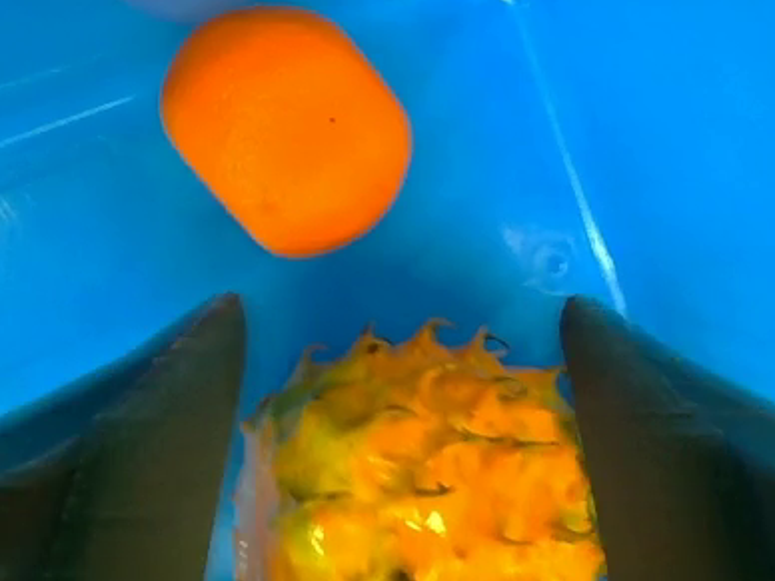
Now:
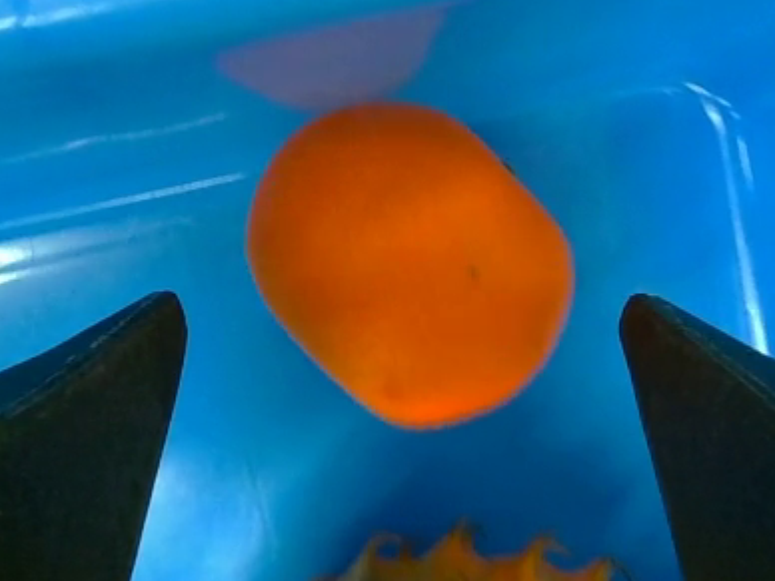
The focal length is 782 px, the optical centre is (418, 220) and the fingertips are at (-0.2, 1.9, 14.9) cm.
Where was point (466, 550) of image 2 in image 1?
[377, 338]
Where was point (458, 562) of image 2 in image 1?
[373, 344]
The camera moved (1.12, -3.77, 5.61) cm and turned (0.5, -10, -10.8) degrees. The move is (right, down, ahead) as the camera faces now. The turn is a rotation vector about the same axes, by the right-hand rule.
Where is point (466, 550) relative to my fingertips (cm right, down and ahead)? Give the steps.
Same point in image 1: (377, 338)
Lens distortion: small
With the camera's turn undone = (377, 338) rotated by (-0.5, 10, 10.8) degrees = (491, 348)
Parallax in y = 348 − 550 = -202 px
Pixels from centre = 348 − 220 = 128 px
Depth = (focal length × move down − pixels from centre × move ahead) ÷ parallax = (782 × (-3.77) − 128 × 5.61) ÷ (-202) = (-2948.14 − 718.08) ÷ (-202) = -3666.22 ÷ (-202) = 18.1 cm
Right of the camera = (x − centre x) × depth ÷ focal length = (466 − 418) × 18.1 ÷ 782 = 1.1 cm
Down from the camera = (y − centre y) × depth ÷ focal length = (550 − 220) × 18.1 ÷ 782 = 7.6 cm
Offset = (right, down, depth) − fingertips = (1.1, 7.6, 18.1) − (-0.2, 1.9, 14.9) = (1.3, 5.7, 3.2) cm
Is that point where the fingertips would close? no
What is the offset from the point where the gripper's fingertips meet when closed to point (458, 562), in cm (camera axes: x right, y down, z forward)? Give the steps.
Same point in image 1: (373, 344)
Lens distortion: small
With the camera's turn undone = (373, 344) rotated by (-0.5, 10, 10.8) degrees = (486, 354)
Parallax in y = 354 − 562 = -208 px
Pixels from centre = 354 − 220 = 134 px
Depth = (focal length × move down − pixels from centre × move ahead) ÷ parallax = (782 × (-3.77) − 134 × 5.61) ÷ (-208) = (-2948.14 − 751.74) ÷ (-208) = -3699.88 ÷ (-208) = 17.8 cm
Right of the camera = (x − centre x) × depth ÷ focal length = (458 − 418) × 17.8 ÷ 782 = 0.9 cm
Down from the camera = (y − centre y) × depth ÷ focal length = (562 − 220) × 17.8 ÷ 782 = 7.8 cm
Offset = (right, down, depth) − fingertips = (0.9, 7.8, 17.8) − (-0.2, 1.9, 14.9) = (1.1, 5.9, 2.9) cm
Is that point where the fingertips would close? no
